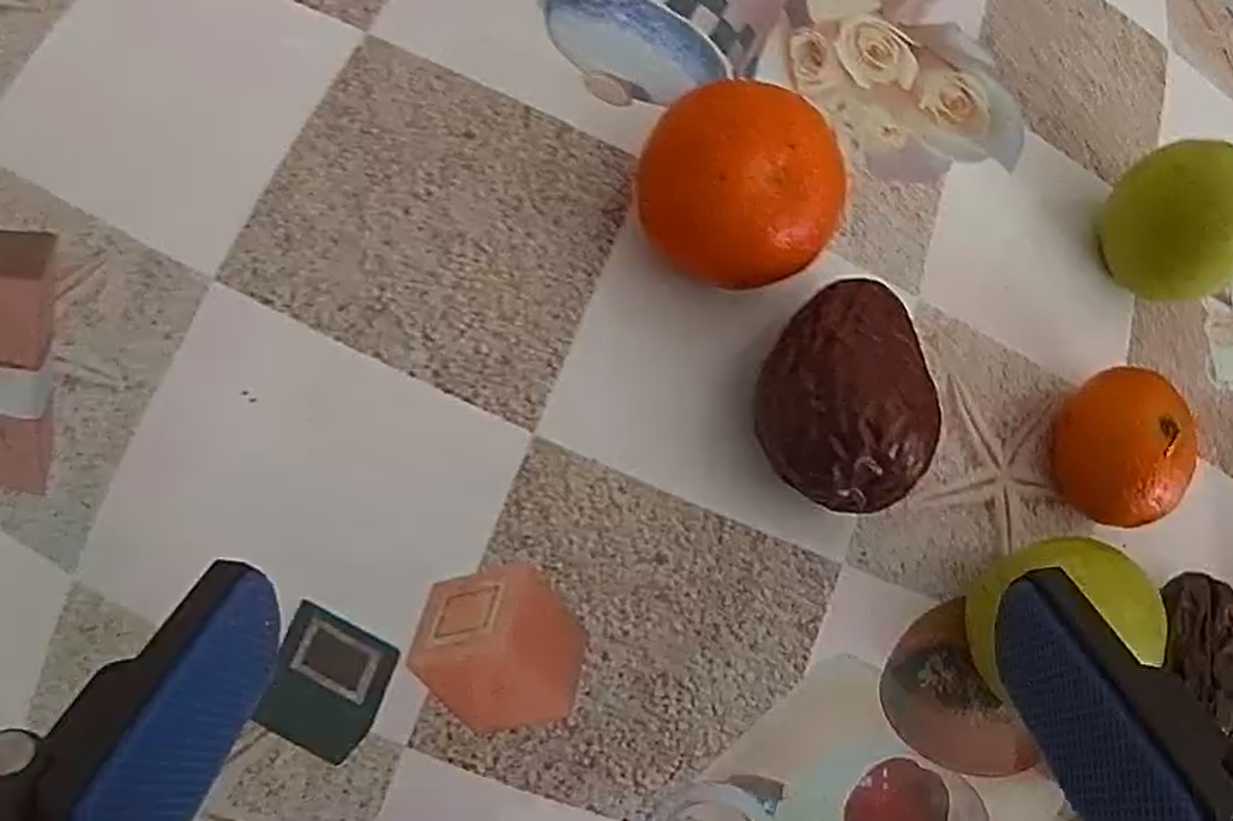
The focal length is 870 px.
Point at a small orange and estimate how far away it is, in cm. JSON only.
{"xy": [744, 178], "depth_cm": 14.7}
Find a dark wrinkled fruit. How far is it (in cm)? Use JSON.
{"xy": [845, 394], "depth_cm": 14.2}
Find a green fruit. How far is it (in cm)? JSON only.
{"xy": [1191, 216], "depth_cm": 16.9}
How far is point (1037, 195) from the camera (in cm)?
20.4
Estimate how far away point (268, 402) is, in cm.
14.6
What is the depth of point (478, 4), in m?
0.18
